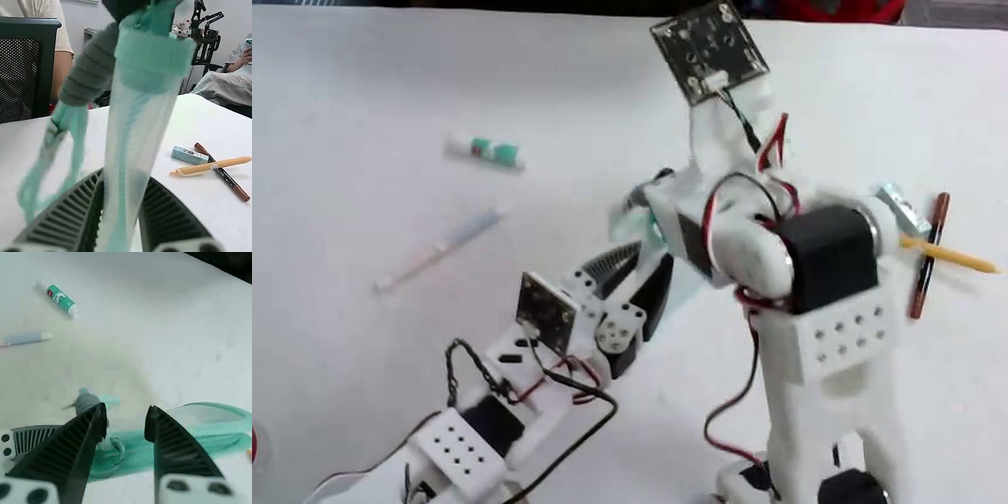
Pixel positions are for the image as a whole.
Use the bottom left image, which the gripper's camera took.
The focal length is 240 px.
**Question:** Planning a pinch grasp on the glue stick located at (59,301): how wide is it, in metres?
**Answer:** 0.019 metres

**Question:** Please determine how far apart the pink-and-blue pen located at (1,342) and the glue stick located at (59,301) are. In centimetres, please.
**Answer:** 10.4 centimetres

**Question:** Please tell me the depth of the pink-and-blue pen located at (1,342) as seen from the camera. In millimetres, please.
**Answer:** 342 millimetres

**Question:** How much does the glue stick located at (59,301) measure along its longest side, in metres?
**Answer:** 0.083 metres

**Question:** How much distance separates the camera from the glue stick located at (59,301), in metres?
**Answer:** 0.358 metres

